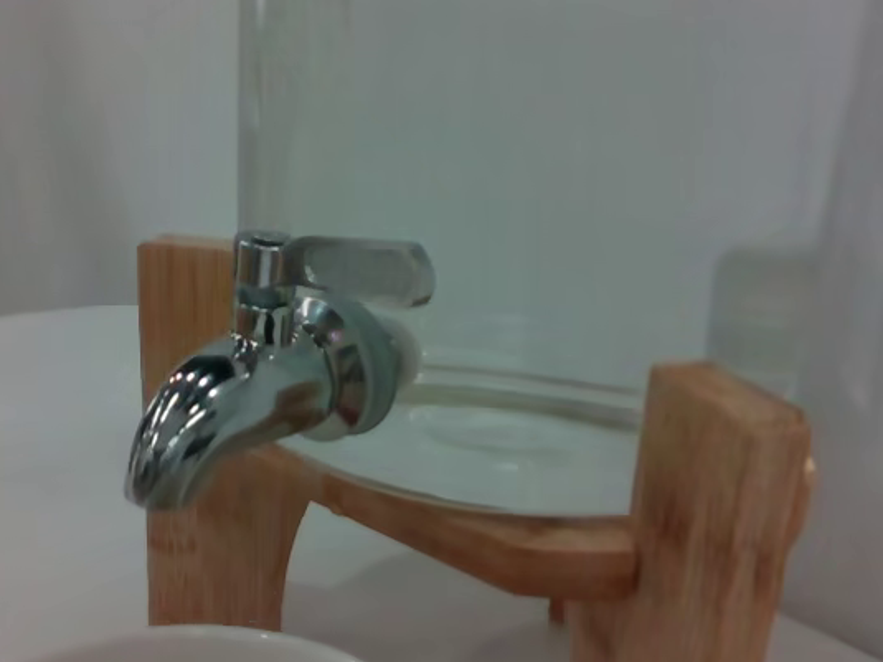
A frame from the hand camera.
Prompt: The faucet is where the wooden stand at (669, 586) has to end up. Which way does it move, left or right?
Response: left

Prompt: What is the camera-frame offset (left/right, up/down, forward/back) of the wooden stand at (669, 586) relative to the spout at (243, 393)? Give it in centimetres.
Response: right 9.0cm, down 4.1cm, forward 0.6cm

Prompt: which way does the faucet move in the image to get to the wooden stand at (669, 586), up or down?
Response: down

Prompt: Is the spout too wide to grasp if the fingers open to 0.9cm? Write 1 for yes and 0 for no.
Response: 1

